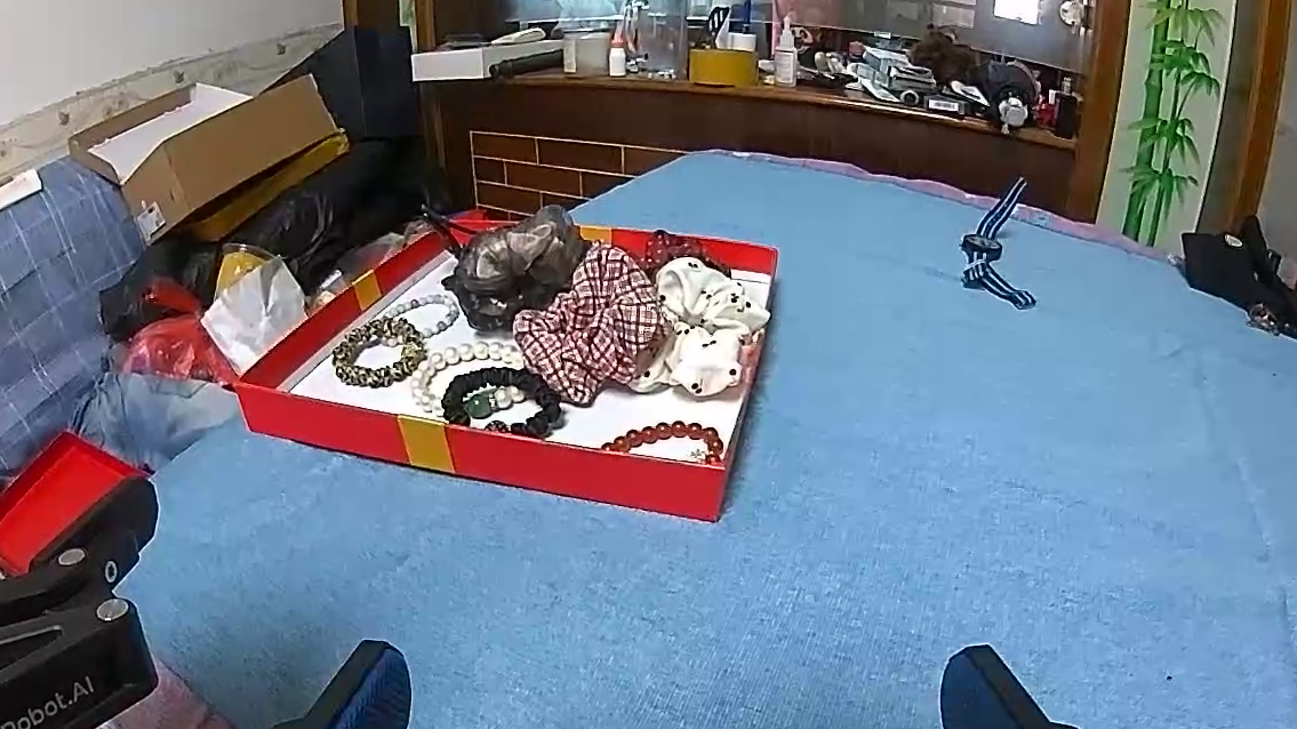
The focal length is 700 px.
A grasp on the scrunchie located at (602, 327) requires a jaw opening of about 0.077 m.
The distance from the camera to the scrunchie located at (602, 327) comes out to 0.347 m.
